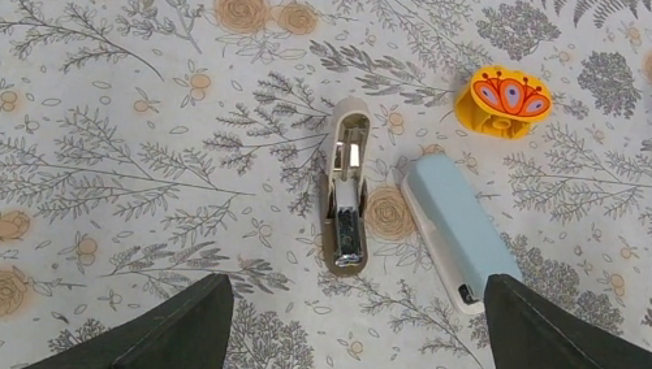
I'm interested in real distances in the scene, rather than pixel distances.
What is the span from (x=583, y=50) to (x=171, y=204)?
353mm

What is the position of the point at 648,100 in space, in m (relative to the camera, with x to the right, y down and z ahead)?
(0.273, -0.071, 0.455)

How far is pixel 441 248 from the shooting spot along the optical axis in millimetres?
371

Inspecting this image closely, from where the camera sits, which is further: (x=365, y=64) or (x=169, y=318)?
(x=365, y=64)

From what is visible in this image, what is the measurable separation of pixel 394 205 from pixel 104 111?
201mm

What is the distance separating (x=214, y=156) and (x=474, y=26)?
23.3 cm

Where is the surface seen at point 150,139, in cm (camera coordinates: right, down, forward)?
(-11.3, -2.9, 37.4)

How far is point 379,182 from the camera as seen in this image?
0.390m

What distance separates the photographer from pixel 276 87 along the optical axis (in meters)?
0.401

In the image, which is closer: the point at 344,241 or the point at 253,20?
the point at 344,241

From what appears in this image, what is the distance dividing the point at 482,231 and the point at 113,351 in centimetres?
27.7

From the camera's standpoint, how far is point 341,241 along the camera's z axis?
355mm

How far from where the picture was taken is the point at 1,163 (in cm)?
35.5

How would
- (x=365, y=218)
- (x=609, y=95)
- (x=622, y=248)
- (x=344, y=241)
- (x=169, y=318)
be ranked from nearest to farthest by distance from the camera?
(x=169, y=318)
(x=344, y=241)
(x=365, y=218)
(x=622, y=248)
(x=609, y=95)

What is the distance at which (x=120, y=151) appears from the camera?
0.368 m

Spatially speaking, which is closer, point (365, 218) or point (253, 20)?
point (365, 218)

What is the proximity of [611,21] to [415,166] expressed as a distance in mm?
259

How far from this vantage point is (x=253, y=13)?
1.370ft

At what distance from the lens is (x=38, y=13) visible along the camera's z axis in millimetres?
390

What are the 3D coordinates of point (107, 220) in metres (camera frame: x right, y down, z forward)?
(-0.133, 0.022, 0.353)

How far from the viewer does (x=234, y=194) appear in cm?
37.1

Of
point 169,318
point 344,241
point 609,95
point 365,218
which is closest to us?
point 169,318

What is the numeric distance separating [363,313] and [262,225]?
87 mm
